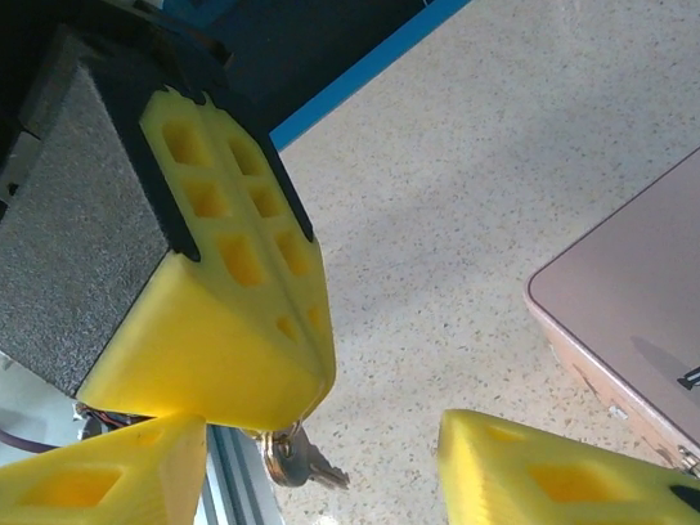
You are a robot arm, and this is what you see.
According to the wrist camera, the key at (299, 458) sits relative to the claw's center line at 1.1 centimetres down.
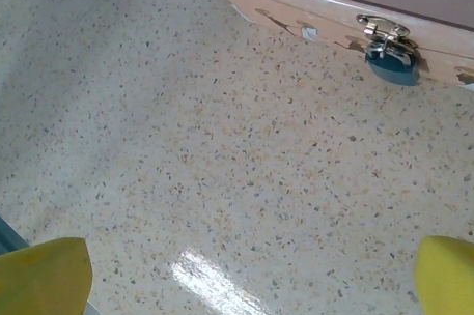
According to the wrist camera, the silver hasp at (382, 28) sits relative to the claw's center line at 2.6 centimetres up.
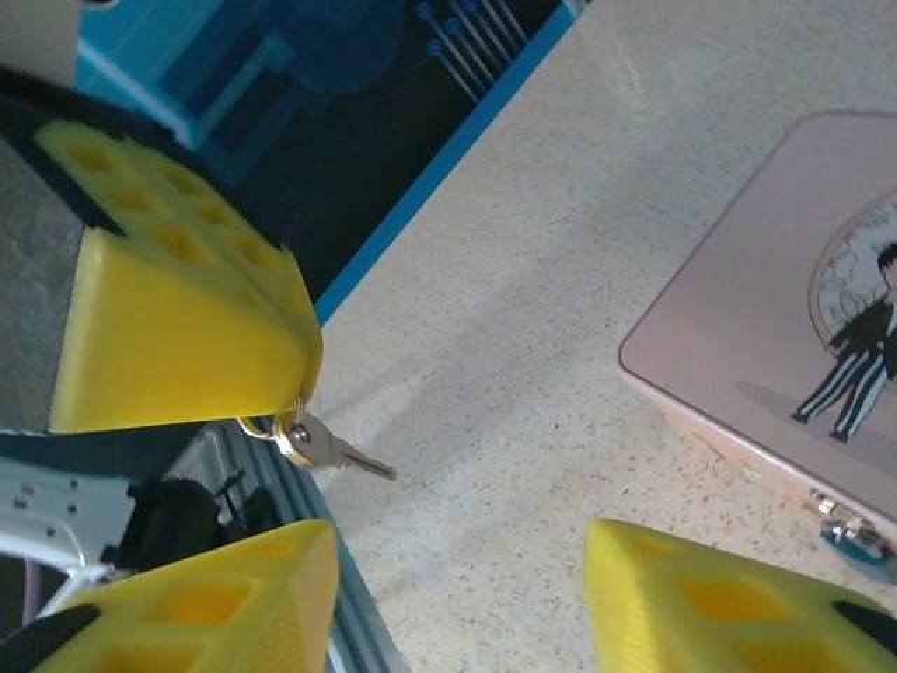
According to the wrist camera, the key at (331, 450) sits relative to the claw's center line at 0.5 centimetres up.
